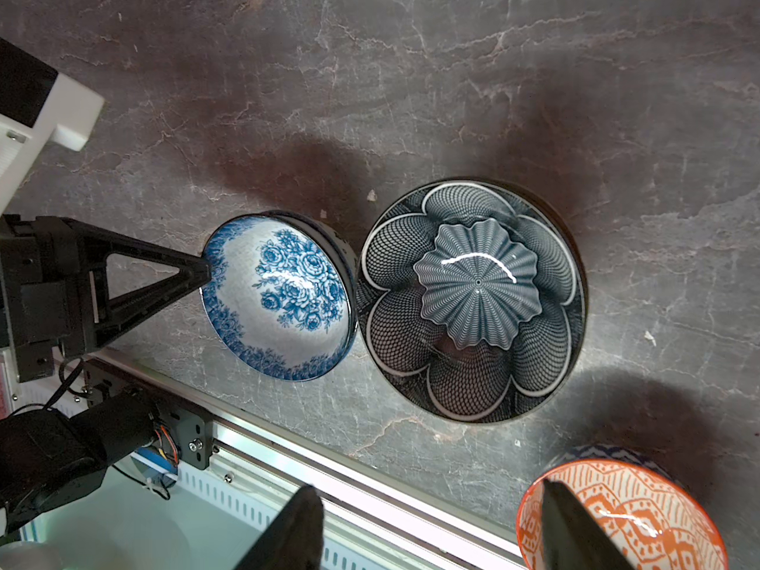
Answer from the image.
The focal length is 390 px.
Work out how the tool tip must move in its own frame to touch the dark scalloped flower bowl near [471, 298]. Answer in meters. right by 0.025 / down by 0.024 / forward by 0.143
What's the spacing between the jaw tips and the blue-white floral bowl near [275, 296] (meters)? 0.236
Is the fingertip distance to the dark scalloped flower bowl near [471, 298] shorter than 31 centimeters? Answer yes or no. yes
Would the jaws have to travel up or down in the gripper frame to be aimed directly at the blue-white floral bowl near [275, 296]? down
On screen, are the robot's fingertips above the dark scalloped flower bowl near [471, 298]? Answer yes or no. no
